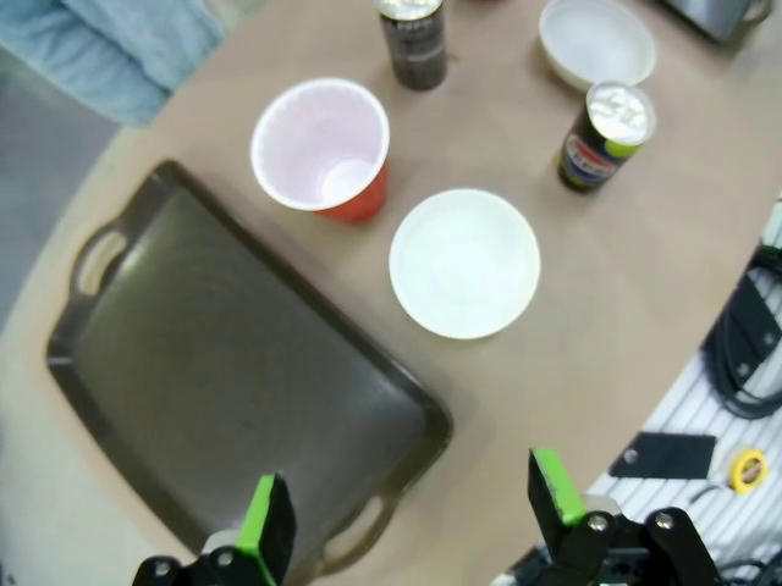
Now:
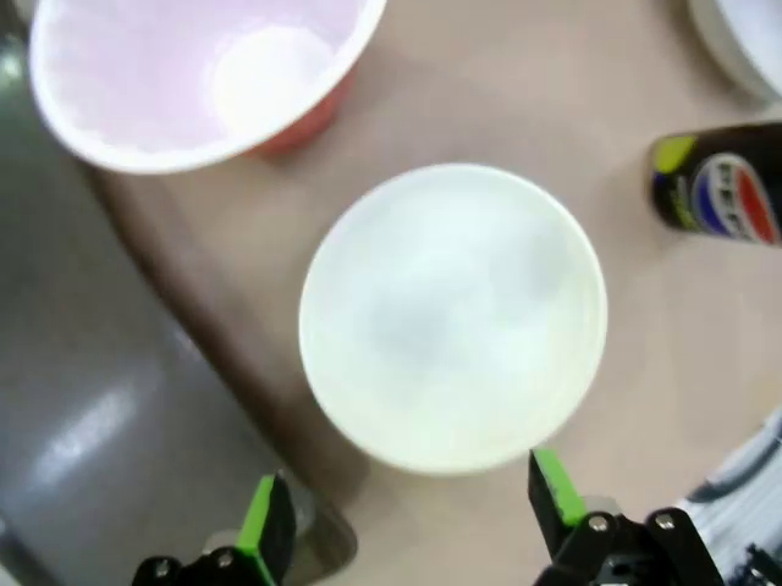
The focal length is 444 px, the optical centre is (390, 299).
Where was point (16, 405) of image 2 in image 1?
[215, 409]
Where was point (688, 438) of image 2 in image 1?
[665, 321]
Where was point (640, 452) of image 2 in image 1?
[629, 337]
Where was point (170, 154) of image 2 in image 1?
[331, 201]
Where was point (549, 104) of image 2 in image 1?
[489, 157]
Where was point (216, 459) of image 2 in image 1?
[359, 400]
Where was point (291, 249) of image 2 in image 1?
[380, 266]
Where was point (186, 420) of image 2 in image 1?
[338, 378]
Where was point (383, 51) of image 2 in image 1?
[399, 159]
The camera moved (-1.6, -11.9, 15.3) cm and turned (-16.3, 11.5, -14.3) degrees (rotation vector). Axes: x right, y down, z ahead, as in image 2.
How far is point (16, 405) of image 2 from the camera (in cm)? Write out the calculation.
Same point in image 1: (215, 409)
Lens distortion: too large to triangulate
Estimated depth ≈ 19.3 cm
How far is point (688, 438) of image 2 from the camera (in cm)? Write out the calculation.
Same point in image 1: (665, 321)
Lens distortion: too large to triangulate
Estimated depth ≈ 22.3 cm
